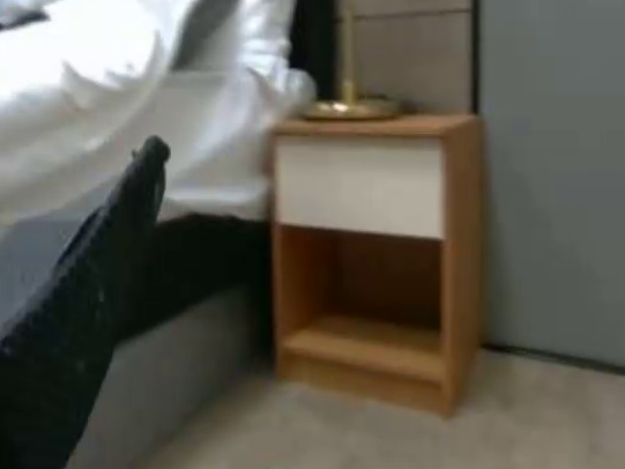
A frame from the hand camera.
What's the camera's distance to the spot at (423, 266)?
1278mm
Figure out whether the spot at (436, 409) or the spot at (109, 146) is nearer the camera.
the spot at (109, 146)
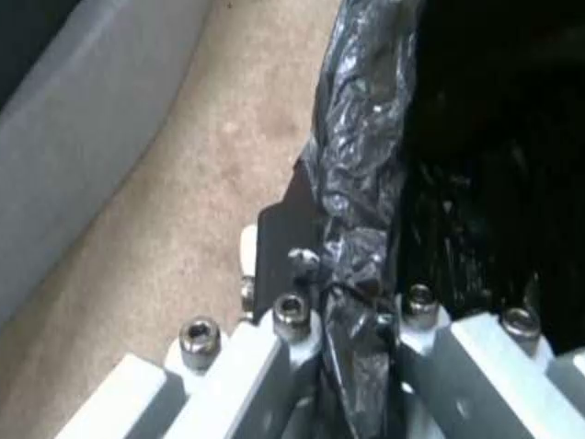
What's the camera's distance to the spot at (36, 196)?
466mm
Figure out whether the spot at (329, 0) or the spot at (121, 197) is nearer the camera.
the spot at (121, 197)
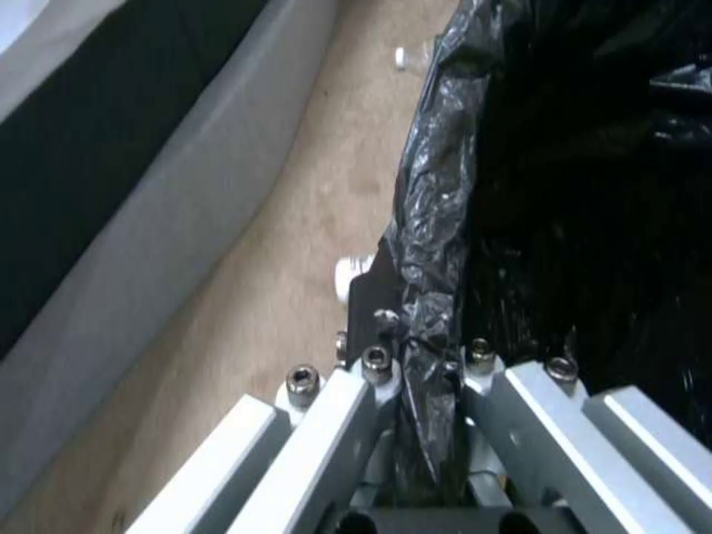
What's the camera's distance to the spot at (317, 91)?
784mm
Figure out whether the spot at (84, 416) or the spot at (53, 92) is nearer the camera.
the spot at (53, 92)
